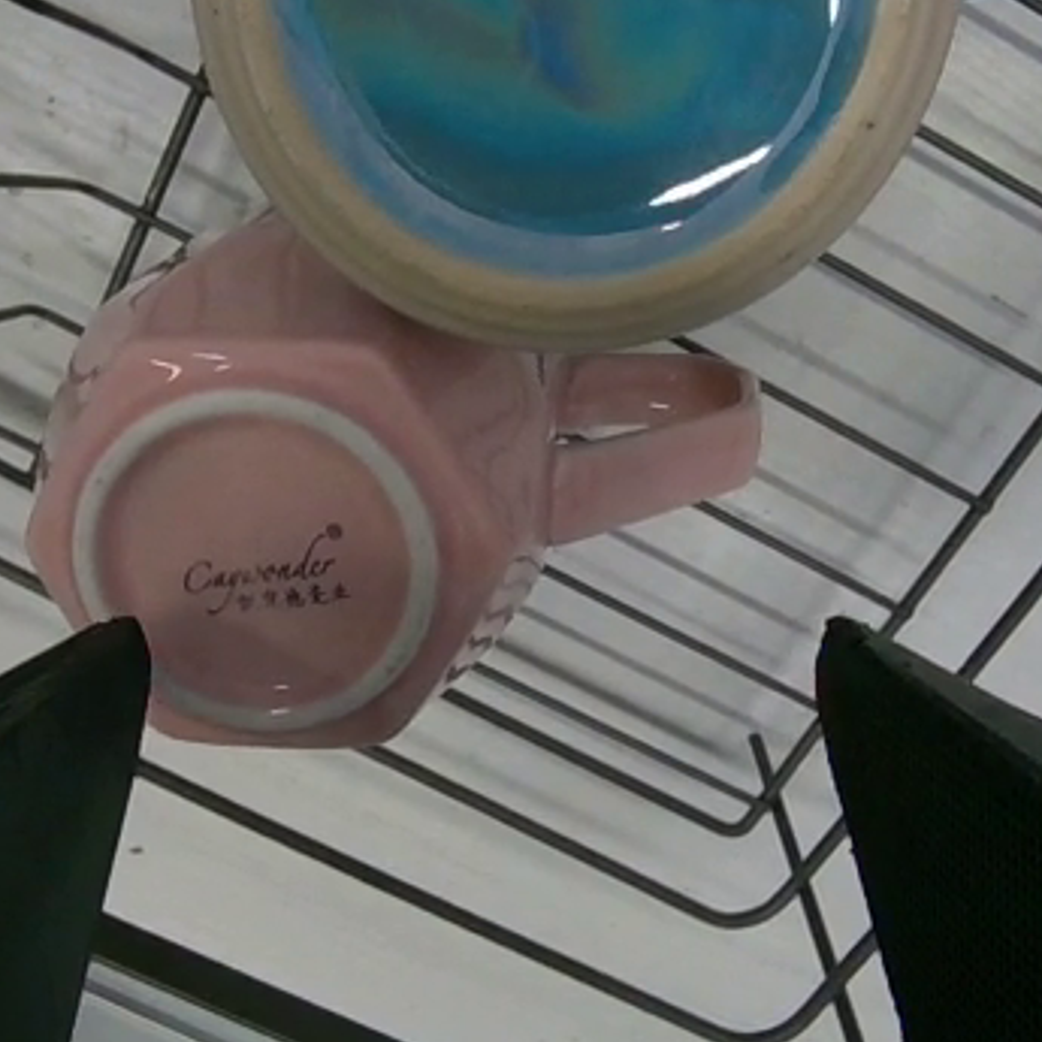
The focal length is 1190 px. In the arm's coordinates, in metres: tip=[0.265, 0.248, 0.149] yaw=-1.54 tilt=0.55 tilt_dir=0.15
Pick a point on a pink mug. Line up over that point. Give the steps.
Pink mug: at (285, 545)
Going straight down, the gripper lands at: (474, 599)
Gap right in the image ~ -0.024 m
Gap up in the image ~ 0.008 m
Image right, in the arm's axes = (cos(yaw), sin(yaw)) = (cos(-1.54), sin(-1.54)) = (0.031, -1.000)
Image up, in the arm's axes = (-sin(yaw), cos(yaw)) = (1.000, 0.031)
Move = gap right * image right + gap up * image up = -0.024 * (0.031, -1.000) + 0.008 * (1.000, 0.031) = (0.007, 0.024) m
Target = tip + move = (0.265, 0.248) + (0.007, 0.024) = (0.272, 0.272) m
Length of the move = sqrt(0.007**2 + 0.024**2) = 0.025 m
Lined up before moving (within 0.02 m)? 0.025 >= 0.02, so no
